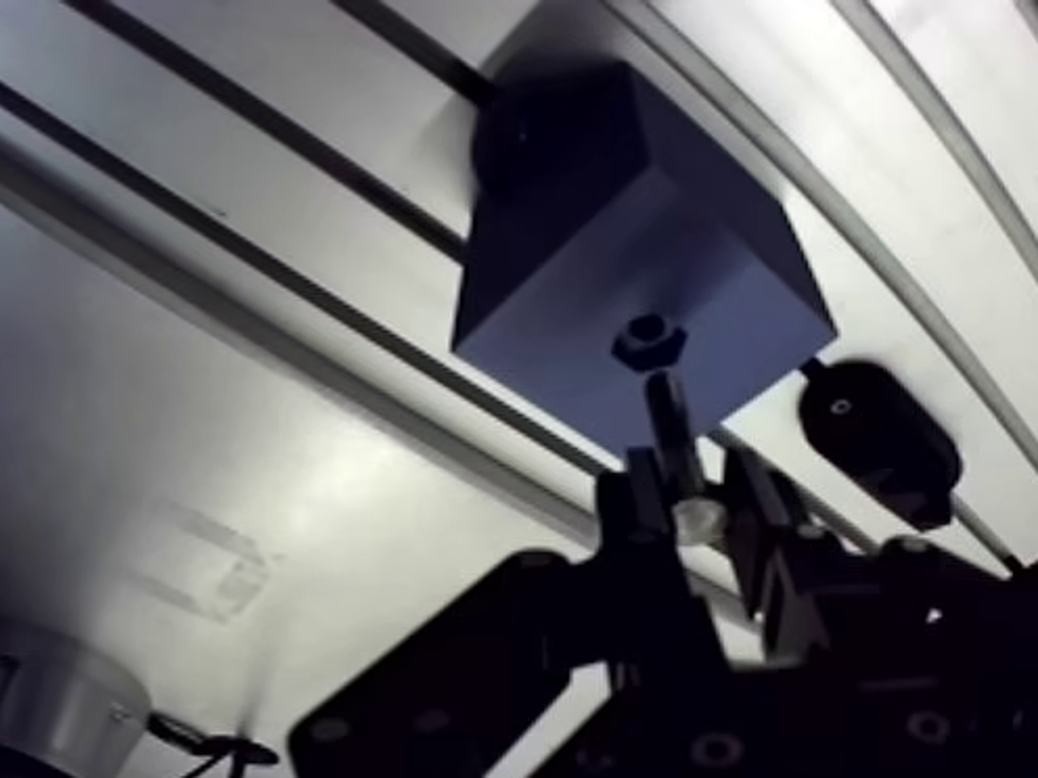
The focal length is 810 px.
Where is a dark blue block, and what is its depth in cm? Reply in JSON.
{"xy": [628, 229], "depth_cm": 18.4}
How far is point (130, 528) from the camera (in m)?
0.36
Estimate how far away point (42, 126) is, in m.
0.23
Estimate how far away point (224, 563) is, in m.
0.38
